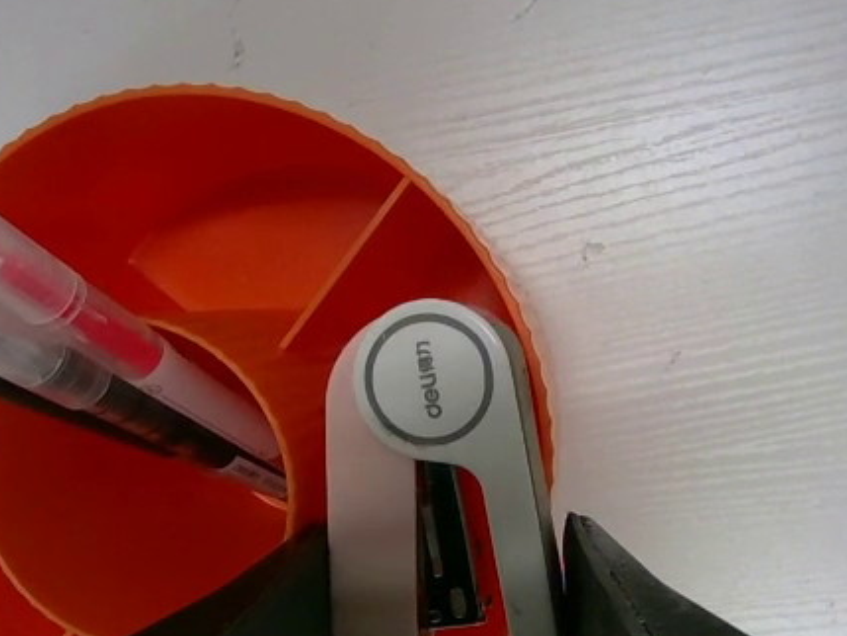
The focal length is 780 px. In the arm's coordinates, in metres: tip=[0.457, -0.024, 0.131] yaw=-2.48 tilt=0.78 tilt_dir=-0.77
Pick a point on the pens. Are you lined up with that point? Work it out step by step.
Pens: at (22, 295)
Where the gripper would land, going straight down: (452, 535)
Gap right in the picture: about -0.050 m
Gap up in the picture: about 0.043 m
Picture right, in the arm's axes = (cos(yaw), sin(yaw)) = (cos(-2.48), sin(-2.48)) = (-0.789, -0.614)
Picture up, in the arm's axes = (-sin(yaw), cos(yaw)) = (0.614, -0.789)
Move = gap right * picture right + gap up * picture up = -0.050 * (-0.789, -0.614) + 0.043 * (0.614, -0.789) = (0.066, -0.003) m
New position = tip + move = (0.457, -0.024) + (0.066, -0.003) = (0.523, -0.027) m
Distance to move = sqrt(0.066^2 + (-0.003)^2) = 0.066 m
Lined up (within 0.02 m)? 0.066 >= 0.02, so no
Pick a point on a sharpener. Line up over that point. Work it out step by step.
Sharpener: at (437, 399)
Where the gripper would land, going straight down: (452, 535)
Gap right in the picture: about 0.002 m
Gap up in the picture: about 0.027 m
Picture right, in the arm's axes = (cos(yaw), sin(yaw)) = (cos(-2.48), sin(-2.48)) = (-0.789, -0.614)
Picture up, in the arm's axes = (-sin(yaw), cos(yaw)) = (0.614, -0.789)
Move = gap right * picture right + gap up * picture up = 0.002 * (-0.789, -0.614) + 0.027 * (0.614, -0.789) = (0.015, -0.023) m
New position = tip + move = (0.457, -0.024) + (0.015, -0.023) = (0.472, -0.047) m
Distance to move = sqrt(0.015^2 + (-0.023)^2) = 0.027 m
Already lined up (within 0.02 m)? 0.027 >= 0.02, so no
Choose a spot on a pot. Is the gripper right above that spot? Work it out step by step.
Pot: at (220, 172)
Where the gripper would land, going straight down: (452, 535)
Gap right in the picture: about -0.066 m
Gap up in the picture: about 0.080 m
Picture right, in the arm's axes = (cos(yaw), sin(yaw)) = (cos(-2.48), sin(-2.48)) = (-0.789, -0.614)
Picture up, in the arm's axes = (-sin(yaw), cos(yaw)) = (0.614, -0.789)
Move = gap right * picture right + gap up * picture up = -0.066 * (-0.789, -0.614) + 0.080 * (0.614, -0.789) = (0.101, -0.023) m
New position = tip + move = (0.457, -0.024) + (0.101, -0.023) = (0.558, -0.047) m
Distance to move = sqrt(0.101^2 + (-0.023)^2) = 0.104 m
Lined up (within 0.02 m)? 0.104 >= 0.02, so no
